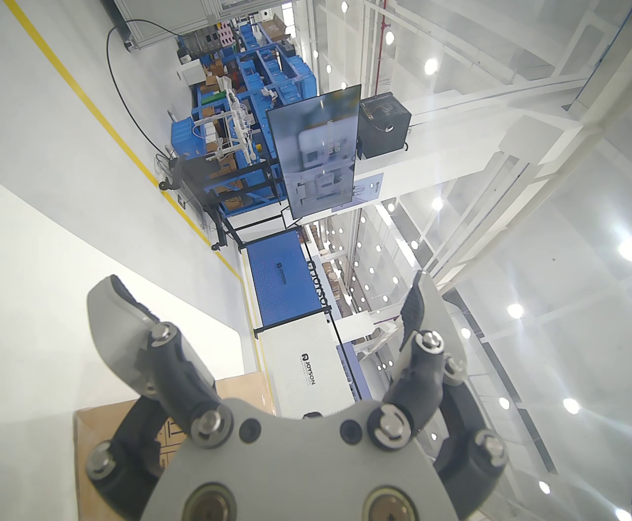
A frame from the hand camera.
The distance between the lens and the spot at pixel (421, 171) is 364.9cm.
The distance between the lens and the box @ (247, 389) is 41.0cm.
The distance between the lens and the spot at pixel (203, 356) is 61.7cm.
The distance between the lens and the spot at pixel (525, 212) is 422.4cm.
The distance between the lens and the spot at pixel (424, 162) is 351.3cm.
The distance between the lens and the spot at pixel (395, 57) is 436.6cm.
